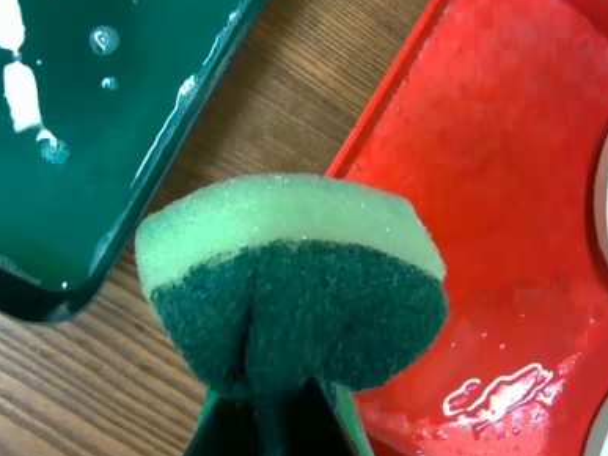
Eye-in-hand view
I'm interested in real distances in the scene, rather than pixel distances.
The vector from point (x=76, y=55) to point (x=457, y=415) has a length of 0.281 m.
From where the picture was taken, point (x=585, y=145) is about 0.310 m away.
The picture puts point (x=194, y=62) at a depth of 0.247 m.
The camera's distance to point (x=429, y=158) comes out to 0.285 m.
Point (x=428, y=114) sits 0.283 m from the camera.
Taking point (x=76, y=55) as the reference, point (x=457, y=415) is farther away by 0.067 m.
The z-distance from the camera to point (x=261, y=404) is 0.082 m.
